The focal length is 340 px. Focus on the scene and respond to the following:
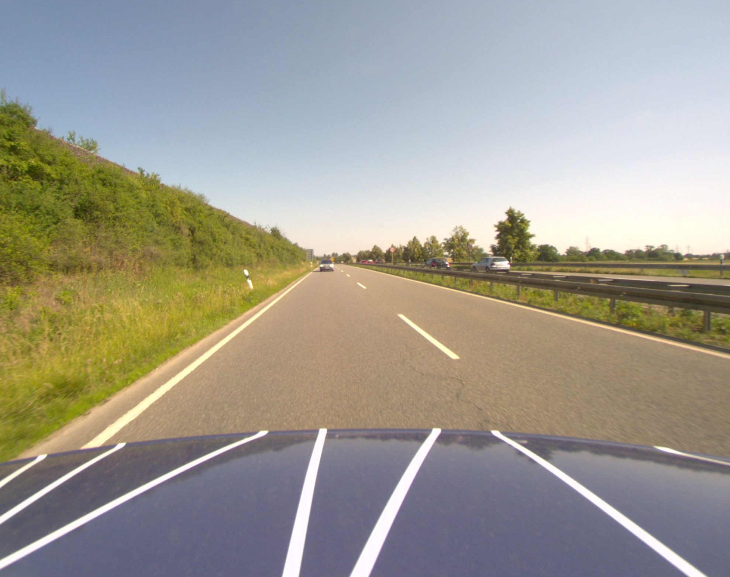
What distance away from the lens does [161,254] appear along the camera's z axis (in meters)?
13.0

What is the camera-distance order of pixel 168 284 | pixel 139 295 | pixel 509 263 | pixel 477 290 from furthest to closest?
pixel 509 263 → pixel 477 290 → pixel 168 284 → pixel 139 295

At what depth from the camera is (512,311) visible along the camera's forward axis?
1038 centimetres

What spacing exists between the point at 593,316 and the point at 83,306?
42.3 ft

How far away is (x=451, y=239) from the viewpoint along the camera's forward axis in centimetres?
5853

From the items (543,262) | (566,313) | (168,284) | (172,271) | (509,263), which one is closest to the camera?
(566,313)

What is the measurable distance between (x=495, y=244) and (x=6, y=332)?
45.5 m

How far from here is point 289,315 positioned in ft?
32.6

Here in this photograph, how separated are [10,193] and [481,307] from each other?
13782mm

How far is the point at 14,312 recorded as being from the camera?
18.6 ft

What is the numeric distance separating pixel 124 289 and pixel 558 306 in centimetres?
1344

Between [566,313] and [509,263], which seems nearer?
[566,313]

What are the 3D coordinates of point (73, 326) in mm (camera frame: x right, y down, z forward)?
(-6421, 840, 6722)

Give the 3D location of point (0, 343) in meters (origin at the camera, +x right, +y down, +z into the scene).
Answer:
(-6.42, 0.98, 5.24)

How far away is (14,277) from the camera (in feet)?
20.7

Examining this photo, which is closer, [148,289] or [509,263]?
[148,289]

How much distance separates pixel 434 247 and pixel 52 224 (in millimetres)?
66650

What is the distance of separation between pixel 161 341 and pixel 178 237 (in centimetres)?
1231

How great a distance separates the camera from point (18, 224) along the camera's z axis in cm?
720

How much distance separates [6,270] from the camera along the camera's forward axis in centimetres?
627

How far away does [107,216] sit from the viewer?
10.4m

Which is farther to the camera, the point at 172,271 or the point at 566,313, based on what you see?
the point at 172,271

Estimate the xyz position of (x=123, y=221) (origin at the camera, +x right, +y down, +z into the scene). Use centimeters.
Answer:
(-890, -245, 1115)
